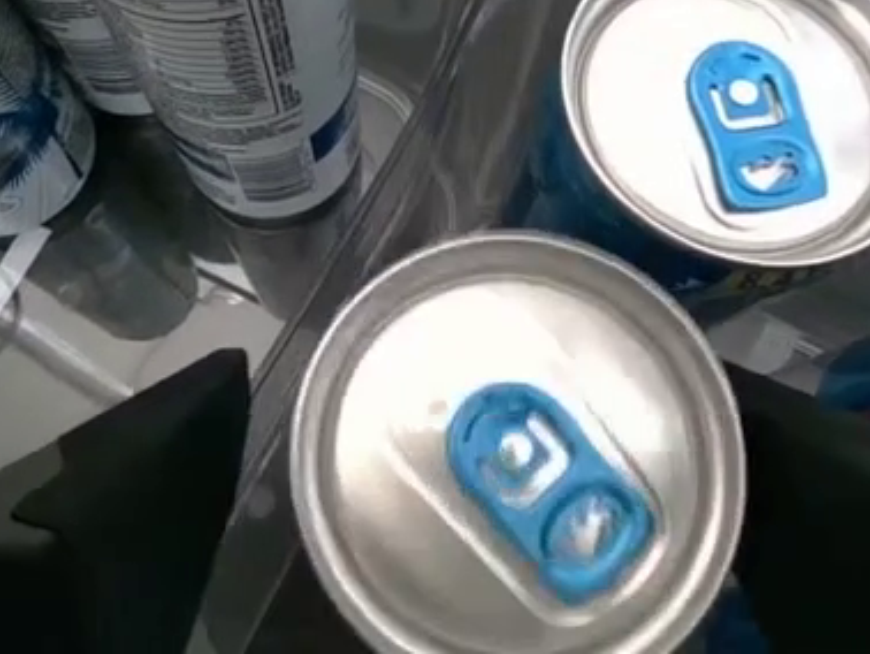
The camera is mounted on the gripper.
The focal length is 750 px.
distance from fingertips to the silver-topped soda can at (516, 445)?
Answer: 22 millimetres
